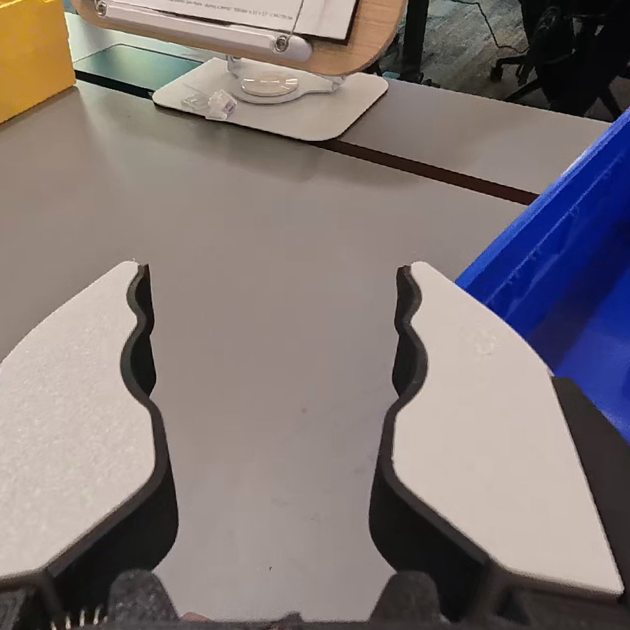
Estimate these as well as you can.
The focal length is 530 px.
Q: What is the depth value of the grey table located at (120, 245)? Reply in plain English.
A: Looking through the camera, the grey table located at (120, 245) is about 38.6 centimetres away.
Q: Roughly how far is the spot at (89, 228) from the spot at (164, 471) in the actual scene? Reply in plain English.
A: The estimated distance from the spot at (164, 471) to the spot at (89, 228) is 37.6 centimetres.
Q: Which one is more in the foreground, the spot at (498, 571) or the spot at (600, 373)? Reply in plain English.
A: Checking the spot at (498, 571) against the spot at (600, 373), the one with less depth is the spot at (498, 571).
